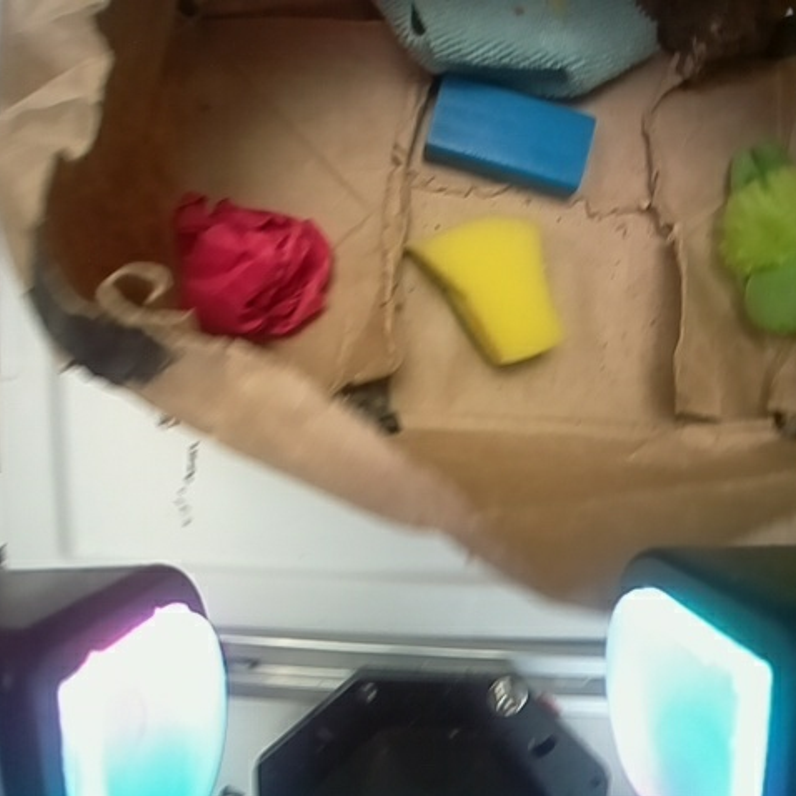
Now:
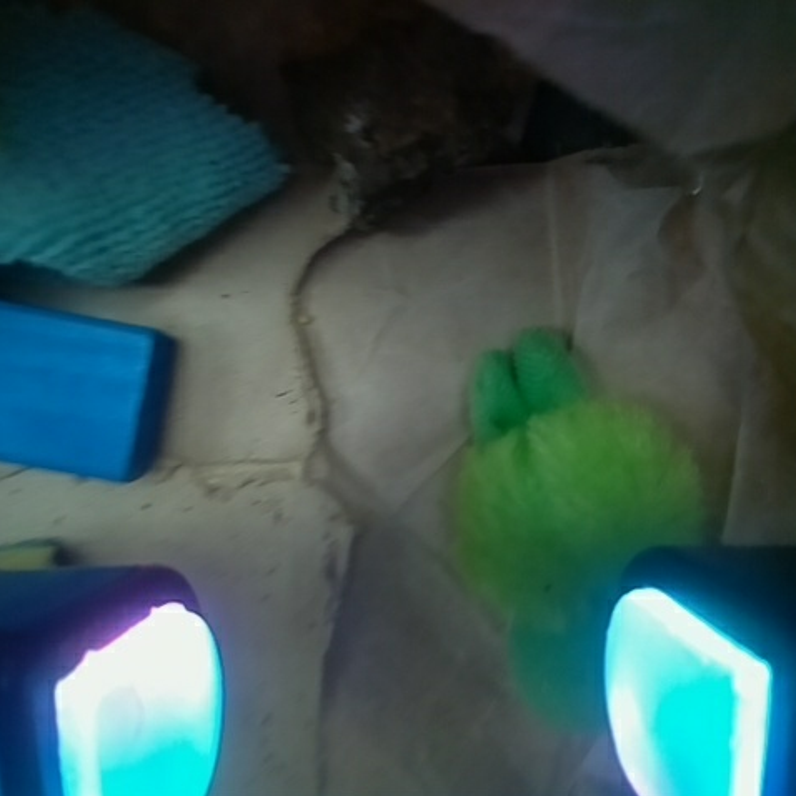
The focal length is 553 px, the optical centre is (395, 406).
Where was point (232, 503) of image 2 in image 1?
[602, 222]
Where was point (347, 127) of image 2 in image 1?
[710, 27]
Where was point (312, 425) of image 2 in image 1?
[648, 184]
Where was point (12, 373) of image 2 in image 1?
[527, 129]
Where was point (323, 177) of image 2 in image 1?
[669, 56]
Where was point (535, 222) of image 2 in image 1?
[770, 90]
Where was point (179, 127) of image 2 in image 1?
[625, 20]
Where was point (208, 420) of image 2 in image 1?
[595, 177]
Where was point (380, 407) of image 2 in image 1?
[685, 177]
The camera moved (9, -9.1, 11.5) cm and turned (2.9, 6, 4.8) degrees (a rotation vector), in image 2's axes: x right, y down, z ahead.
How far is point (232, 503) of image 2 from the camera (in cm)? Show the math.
Match in image 1: (602, 222)
Lens distortion: small
Corrected for the turn = (602, 222) rotated by (-2.9, -6, -4.8) degrees = (522, 244)
Parallax in x = 522 - 232 = 290 px
Pixels from centre = 522 - 395 = 127 px
Depth = (focal length * move right - pixels from centre * move ahead) / parallax = (553 * 9 - 127 * 11.5) / 290 = (4977 - 1460.5) / 290 = 3516.5 / 290 = 12.1 cm
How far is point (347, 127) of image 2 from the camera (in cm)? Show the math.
Match in image 1: (710, 27)
Lens distortion: too large to triangulate
Estimated depth: about 8.7 cm
